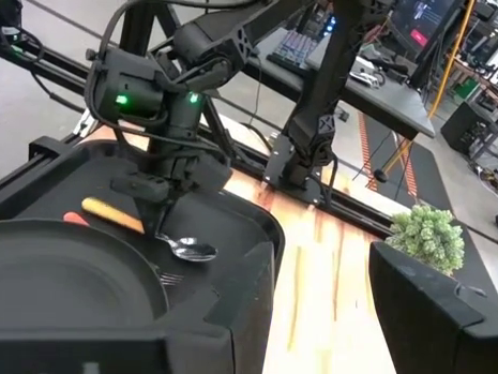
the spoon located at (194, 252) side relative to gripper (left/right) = left
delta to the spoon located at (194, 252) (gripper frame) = left 15.5 cm, down 19.7 cm and forward 34.3 cm
